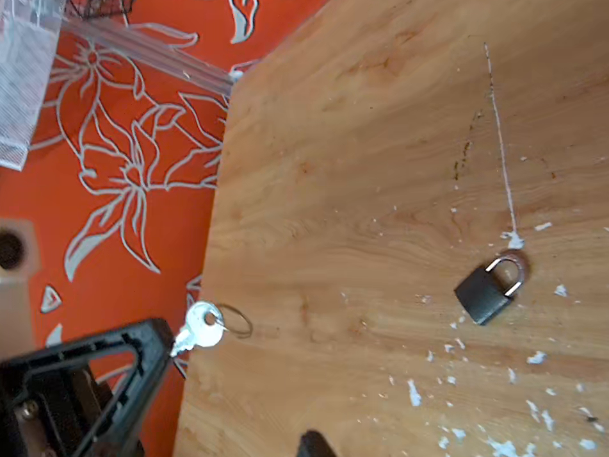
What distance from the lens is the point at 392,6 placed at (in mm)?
528

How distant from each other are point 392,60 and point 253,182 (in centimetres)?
29.3

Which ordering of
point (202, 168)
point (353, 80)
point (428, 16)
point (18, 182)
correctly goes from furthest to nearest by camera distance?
1. point (202, 168)
2. point (18, 182)
3. point (353, 80)
4. point (428, 16)

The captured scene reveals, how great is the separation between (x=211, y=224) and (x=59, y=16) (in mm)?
426

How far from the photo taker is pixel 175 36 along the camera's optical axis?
2.613ft

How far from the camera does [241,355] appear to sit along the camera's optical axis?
627 mm

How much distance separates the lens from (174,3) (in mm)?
710

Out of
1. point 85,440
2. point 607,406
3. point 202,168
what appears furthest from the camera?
point 202,168

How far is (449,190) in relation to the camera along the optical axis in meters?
0.413

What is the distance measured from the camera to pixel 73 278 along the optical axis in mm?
703

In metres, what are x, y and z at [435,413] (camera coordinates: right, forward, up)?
(0.097, 0.378, -0.137)

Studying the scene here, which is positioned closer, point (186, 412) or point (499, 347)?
point (499, 347)

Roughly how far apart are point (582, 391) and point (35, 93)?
0.695m

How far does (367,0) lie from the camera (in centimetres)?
57.1

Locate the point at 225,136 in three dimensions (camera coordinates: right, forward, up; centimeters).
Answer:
(-16.3, 84.9, 17.4)

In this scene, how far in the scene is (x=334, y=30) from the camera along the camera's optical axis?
0.617 metres

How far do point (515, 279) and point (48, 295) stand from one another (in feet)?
2.218

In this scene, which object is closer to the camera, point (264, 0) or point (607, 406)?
point (607, 406)

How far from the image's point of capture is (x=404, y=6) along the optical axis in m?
0.513

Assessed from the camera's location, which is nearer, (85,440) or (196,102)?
(85,440)

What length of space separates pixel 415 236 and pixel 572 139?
13.7 cm

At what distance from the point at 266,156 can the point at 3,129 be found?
1.313 ft

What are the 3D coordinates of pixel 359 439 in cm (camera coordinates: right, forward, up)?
(4.5, 42.9, -18.3)
